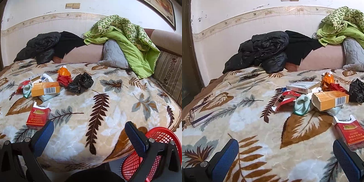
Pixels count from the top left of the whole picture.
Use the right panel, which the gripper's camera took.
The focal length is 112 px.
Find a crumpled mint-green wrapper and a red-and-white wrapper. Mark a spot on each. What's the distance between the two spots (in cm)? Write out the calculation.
Crumpled mint-green wrapper: at (302, 105), depth ≈ 29.9 cm
Red-and-white wrapper: at (284, 99), depth ≈ 30.1 cm
Difference across the image ≈ 5.0 cm
Depth difference = 30.1 − 29.9 = 0.2 cm
Straight-line distance = √(difference across the image² + depth difference²) = √(5.0² + 0.2²) = 5.0 cm
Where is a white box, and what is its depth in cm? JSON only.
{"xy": [302, 86], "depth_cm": 31.0}
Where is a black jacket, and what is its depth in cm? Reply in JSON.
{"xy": [261, 50], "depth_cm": 68.0}
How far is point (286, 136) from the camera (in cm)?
23.2
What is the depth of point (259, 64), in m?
0.704
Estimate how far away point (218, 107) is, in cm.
37.5
